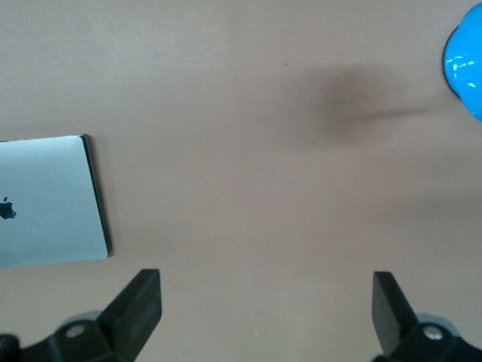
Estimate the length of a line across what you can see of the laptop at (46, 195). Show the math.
True span ≈ 21.1 cm
Opposite edges: (42, 138), (51, 262)
Span in the image = √((51 - 42)² + (262 - 138)²) = 124 px
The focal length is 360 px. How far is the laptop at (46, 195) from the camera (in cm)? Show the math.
Depth = focal length × true span / span in the image = 360 × 21.1 / 124 = 61.3 cm
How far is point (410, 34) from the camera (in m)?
0.55
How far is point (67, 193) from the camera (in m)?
0.58
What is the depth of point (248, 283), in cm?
61.9
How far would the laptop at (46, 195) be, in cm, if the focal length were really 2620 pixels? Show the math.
Depth = focal length × true span / span in the image = 2620 × 21.1 / 124 = 445.8 cm
